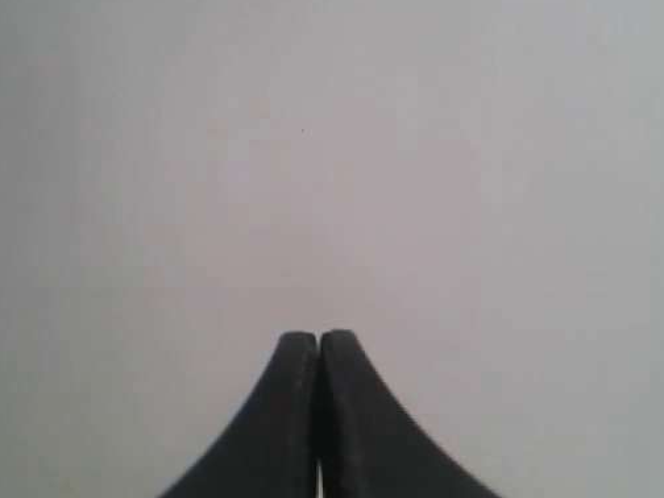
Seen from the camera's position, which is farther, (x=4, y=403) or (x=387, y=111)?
(x=4, y=403)

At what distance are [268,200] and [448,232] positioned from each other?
0.585 feet

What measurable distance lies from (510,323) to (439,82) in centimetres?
24.0

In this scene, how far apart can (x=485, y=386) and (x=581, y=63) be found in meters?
0.317

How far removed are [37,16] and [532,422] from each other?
622 mm

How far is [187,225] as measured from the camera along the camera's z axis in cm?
65.2

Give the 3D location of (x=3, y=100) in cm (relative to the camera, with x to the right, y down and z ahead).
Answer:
(-32.8, -14.8, 63.4)

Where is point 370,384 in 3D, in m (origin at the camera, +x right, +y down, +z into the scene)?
(0.006, 0.020, 0.098)

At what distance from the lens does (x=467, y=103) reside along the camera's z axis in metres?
0.601

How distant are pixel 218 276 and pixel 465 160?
0.270 metres

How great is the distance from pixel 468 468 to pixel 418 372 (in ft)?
0.350

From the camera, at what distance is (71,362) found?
2.271 ft

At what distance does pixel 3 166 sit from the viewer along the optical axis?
651 mm

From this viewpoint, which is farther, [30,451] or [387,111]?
[30,451]

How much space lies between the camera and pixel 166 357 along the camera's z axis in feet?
2.242

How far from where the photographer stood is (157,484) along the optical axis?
28.14 inches

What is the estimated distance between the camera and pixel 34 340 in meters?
0.693

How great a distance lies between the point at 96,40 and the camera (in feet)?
2.023

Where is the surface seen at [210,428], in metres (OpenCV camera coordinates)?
(-0.128, 0.188, 0.697)

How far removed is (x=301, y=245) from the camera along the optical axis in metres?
0.646

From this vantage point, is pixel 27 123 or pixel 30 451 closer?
pixel 27 123
